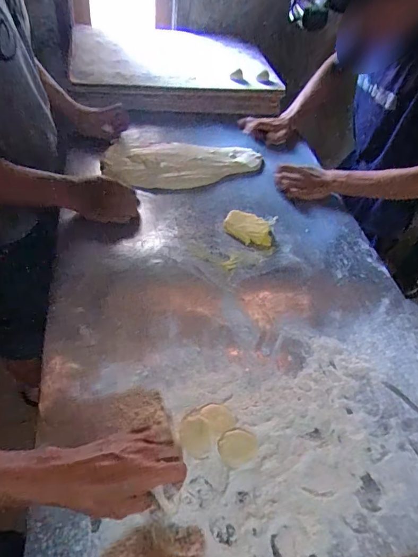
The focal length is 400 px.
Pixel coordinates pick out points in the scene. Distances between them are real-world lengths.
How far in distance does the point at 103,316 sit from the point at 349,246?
0.52 meters

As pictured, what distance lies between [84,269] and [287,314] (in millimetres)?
372

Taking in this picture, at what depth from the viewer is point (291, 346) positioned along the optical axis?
0.65 meters

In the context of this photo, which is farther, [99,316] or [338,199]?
[338,199]

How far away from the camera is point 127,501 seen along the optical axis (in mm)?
414

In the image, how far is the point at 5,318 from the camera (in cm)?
59.0

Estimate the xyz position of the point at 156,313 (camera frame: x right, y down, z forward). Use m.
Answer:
(-0.087, 0.058, 0.656)

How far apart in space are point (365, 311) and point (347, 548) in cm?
37.7

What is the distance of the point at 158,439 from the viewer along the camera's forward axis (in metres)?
0.44

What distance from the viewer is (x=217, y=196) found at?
89.6cm

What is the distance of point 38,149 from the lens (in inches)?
36.35

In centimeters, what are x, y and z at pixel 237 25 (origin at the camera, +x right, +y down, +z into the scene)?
(10.9, -95.6, 150.3)

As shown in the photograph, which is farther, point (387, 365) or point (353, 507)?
point (387, 365)

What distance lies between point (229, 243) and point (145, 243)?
16.5 cm

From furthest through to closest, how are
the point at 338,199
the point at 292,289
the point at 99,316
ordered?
the point at 338,199 → the point at 292,289 → the point at 99,316

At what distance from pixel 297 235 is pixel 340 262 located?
103mm

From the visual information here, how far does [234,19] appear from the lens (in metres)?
1.49

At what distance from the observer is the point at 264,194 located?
36.00 inches

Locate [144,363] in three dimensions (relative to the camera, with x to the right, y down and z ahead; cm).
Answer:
(-9.7, 12.7, 59.7)

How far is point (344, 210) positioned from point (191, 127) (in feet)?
1.67

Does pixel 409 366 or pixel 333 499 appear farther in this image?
pixel 409 366

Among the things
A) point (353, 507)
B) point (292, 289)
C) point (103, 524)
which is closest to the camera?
point (103, 524)

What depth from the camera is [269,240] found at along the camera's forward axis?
31.33 inches
